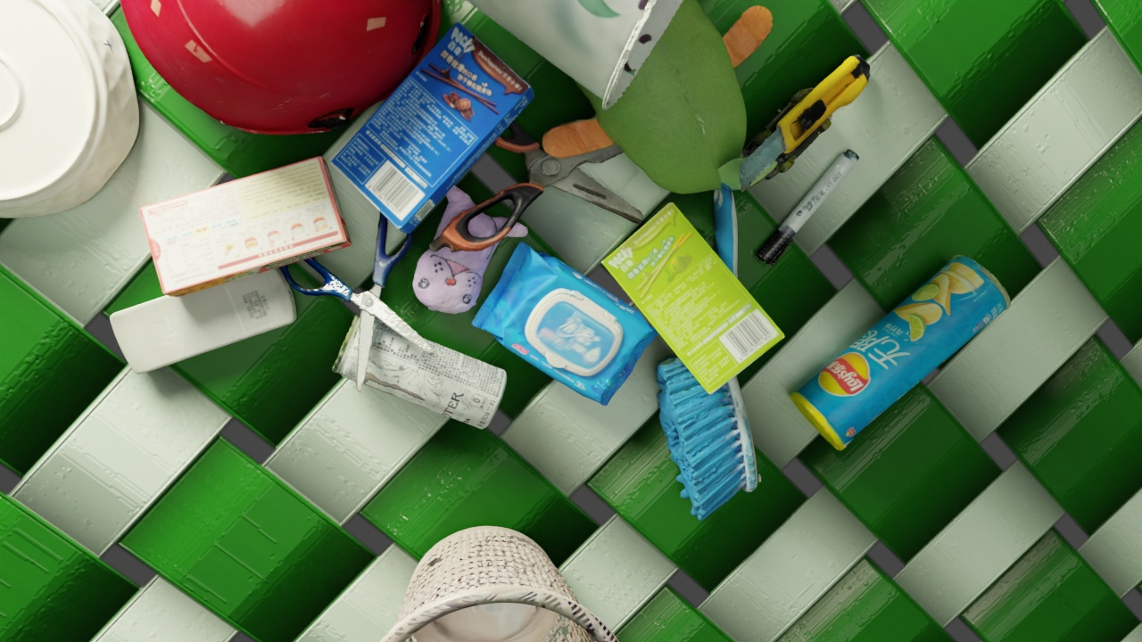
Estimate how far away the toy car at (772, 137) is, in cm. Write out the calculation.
Opposite edges: (819, 100), (742, 181)
Real span across the view ≈ 10.1 cm
Span in the image = √((819 − 742)² + (181 − 100)²) = 112 px
Focal length ≈ 820 px
Depth = focal length × real span ÷ span in the image = 820 × 10.1 ÷ 112 = 73.9 cm
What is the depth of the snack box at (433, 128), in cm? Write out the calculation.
Opposite edges: (497, 55), (367, 199)
Real span across the view ≈ 15.9 cm
Span in the image = √((497 − 367)² + (199 − 55)²) = 194 px
Depth = focal length × real span ÷ span in the image = 820 × 15.9 ÷ 194 = 67.2 cm
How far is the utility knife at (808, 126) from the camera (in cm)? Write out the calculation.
Opposite edges: (862, 58), (739, 187)
Real span across the view ≈ 15.2 cm
Span in the image = √((862 − 739)² + (187 − 58)²) = 178 px
Depth = focal length × real span ÷ span in the image = 820 × 15.2 ÷ 178 = 70.0 cm
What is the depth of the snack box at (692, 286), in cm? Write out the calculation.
Opposite edges: (637, 229), (750, 364)
Real span across the view ≈ 15.8 cm
Span in the image = √((750 − 637)² + (364 − 229)²) = 176 px
Depth = focal length × real span ÷ span in the image = 820 × 15.8 ÷ 176 = 73.6 cm
